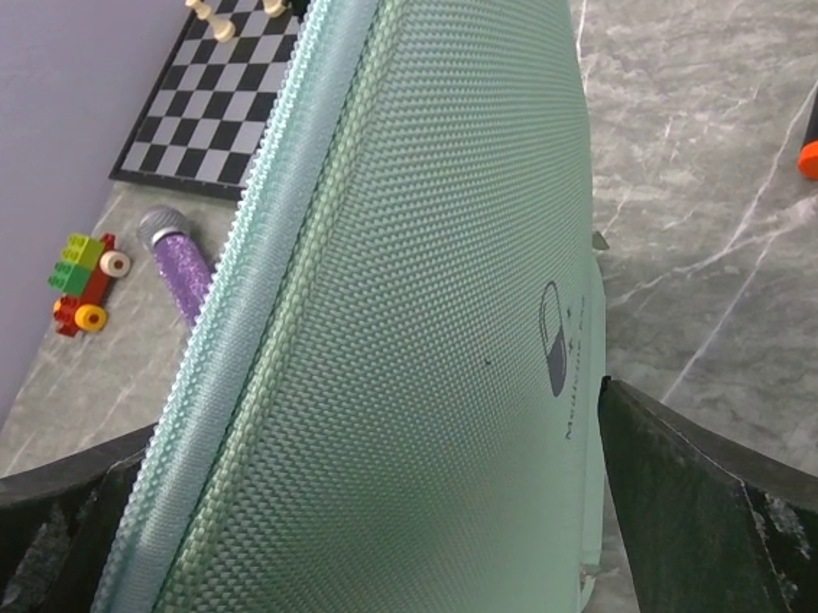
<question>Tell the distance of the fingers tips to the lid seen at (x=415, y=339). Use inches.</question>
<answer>2.8</answer>
